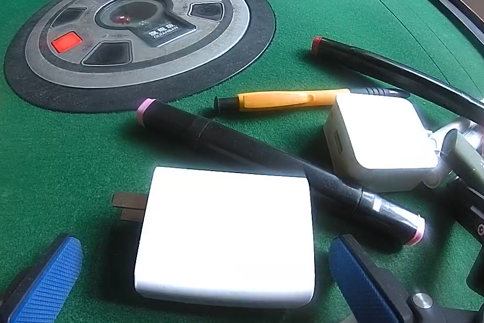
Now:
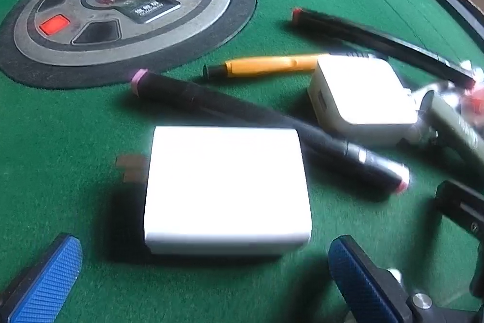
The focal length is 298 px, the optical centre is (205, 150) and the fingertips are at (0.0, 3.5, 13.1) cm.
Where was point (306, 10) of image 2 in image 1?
[326, 40]
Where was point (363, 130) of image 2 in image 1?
[379, 175]
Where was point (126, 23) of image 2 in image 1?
[139, 46]
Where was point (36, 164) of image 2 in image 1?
[35, 189]
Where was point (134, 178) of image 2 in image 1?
[131, 217]
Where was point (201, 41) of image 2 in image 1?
[215, 69]
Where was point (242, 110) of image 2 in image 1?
[252, 150]
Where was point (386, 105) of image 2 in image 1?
[405, 148]
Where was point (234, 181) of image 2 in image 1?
[235, 233]
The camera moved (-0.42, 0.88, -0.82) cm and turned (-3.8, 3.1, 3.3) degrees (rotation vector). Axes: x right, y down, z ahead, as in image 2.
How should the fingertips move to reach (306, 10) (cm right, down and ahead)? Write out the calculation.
In image 1: (326, 40)
Lens distortion: too large to triangulate
Depth ≈ 18.6 cm
Right of the camera ≈ 7.1 cm
Down from the camera ≈ -9.9 cm
From the fingertips = (right, down, depth) - fingertips = (7.1, -9.9, 18.6) - (0.0, 3.5, 13.1) = (7.1, -13.4, 5.5) cm
Between the fingers? no
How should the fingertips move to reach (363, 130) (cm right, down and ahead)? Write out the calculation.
In image 1: (379, 175)
Lens distortion: too large to triangulate
Depth ≈ 12.6 cm
Right of the camera ≈ 7.4 cm
Down from the camera ≈ -1.0 cm
From the fingertips = (right, down, depth) - fingertips = (7.4, -1.0, 12.6) - (0.0, 3.5, 13.1) = (7.4, -4.5, -0.5) cm
Between the fingers? no
